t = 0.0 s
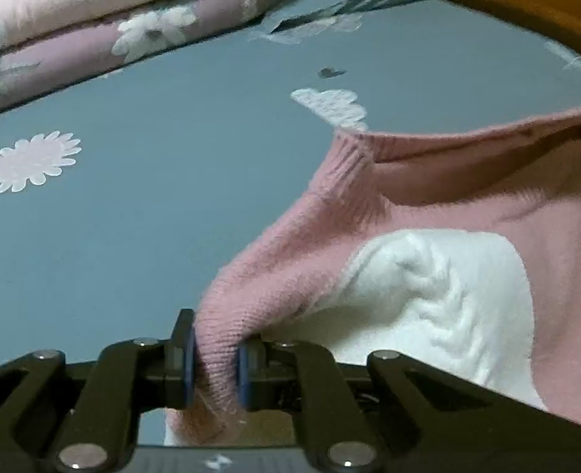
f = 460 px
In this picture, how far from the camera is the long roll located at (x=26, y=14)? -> approximately 613 mm
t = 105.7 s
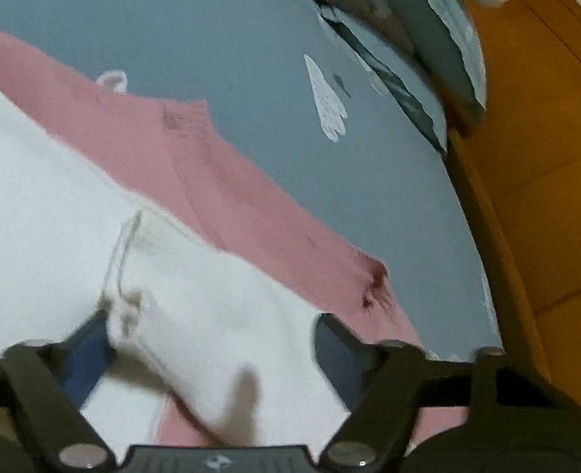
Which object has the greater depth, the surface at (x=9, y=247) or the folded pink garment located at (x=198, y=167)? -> the folded pink garment located at (x=198, y=167)
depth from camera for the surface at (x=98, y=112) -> approximately 186 mm
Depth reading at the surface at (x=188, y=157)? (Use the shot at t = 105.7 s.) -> approximately 225 mm
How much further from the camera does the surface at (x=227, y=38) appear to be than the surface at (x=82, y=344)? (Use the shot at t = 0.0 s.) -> approximately 460 mm
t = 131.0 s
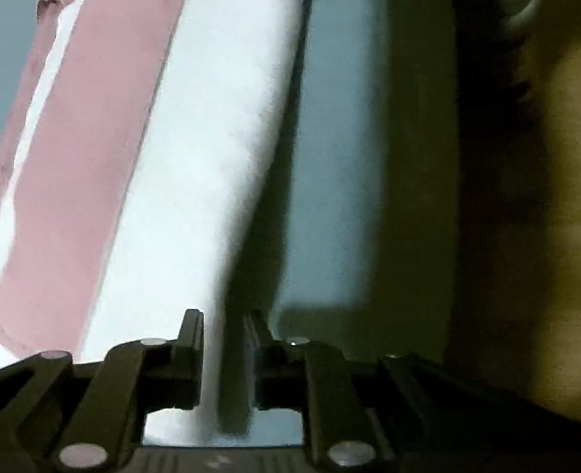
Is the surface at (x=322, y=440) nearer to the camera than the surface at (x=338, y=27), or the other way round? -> the surface at (x=322, y=440)
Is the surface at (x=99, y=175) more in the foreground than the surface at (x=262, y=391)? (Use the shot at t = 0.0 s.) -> nope
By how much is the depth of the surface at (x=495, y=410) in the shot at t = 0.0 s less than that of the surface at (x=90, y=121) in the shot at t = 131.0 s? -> 187 mm
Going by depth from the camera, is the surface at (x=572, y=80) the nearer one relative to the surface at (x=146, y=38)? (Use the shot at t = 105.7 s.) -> nope
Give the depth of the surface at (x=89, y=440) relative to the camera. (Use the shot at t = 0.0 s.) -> approximately 62 mm
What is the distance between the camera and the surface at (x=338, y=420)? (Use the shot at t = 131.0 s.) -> approximately 72 mm
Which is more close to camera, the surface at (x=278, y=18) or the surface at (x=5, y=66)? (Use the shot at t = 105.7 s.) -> the surface at (x=5, y=66)
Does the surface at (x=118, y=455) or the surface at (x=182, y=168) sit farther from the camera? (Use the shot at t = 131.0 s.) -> the surface at (x=182, y=168)
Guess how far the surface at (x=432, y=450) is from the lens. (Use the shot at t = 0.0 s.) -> approximately 64 mm
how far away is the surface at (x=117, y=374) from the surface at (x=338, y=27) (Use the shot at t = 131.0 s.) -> approximately 191 mm
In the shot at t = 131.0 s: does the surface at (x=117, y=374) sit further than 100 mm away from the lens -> nope
